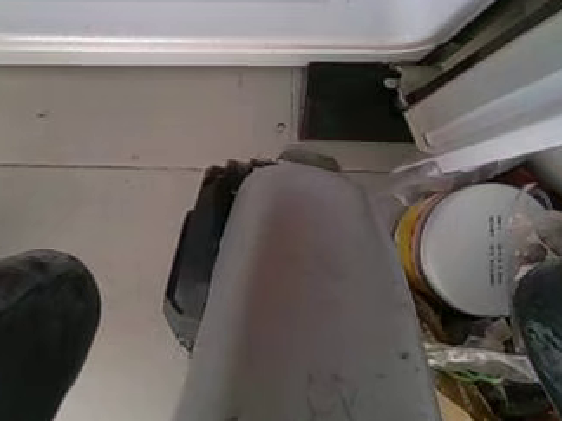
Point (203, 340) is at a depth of 6 in.
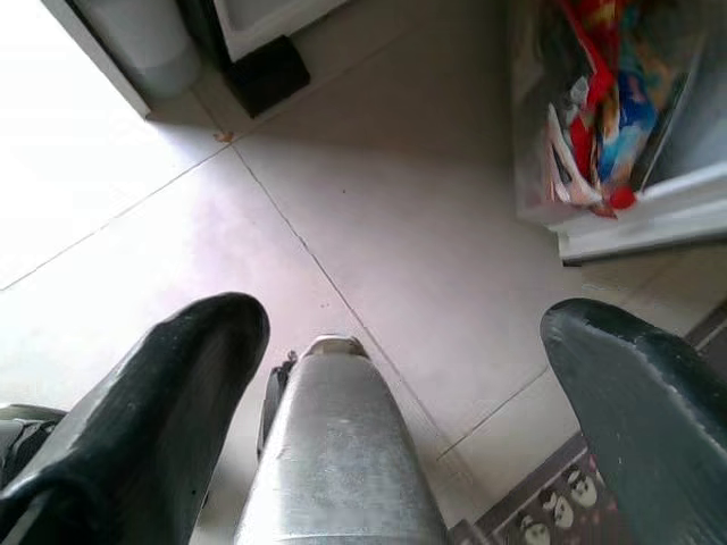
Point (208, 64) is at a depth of 27 in.
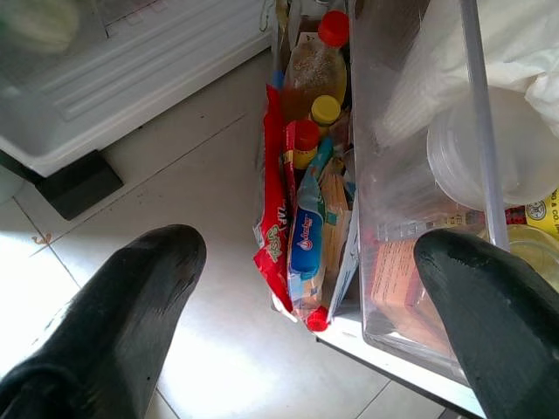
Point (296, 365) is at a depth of 25 in.
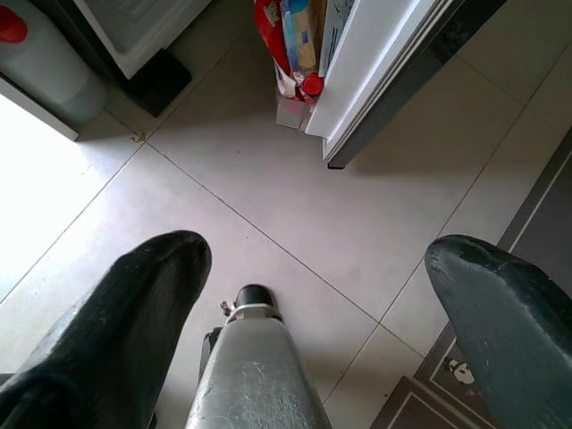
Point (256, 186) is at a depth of 27 in.
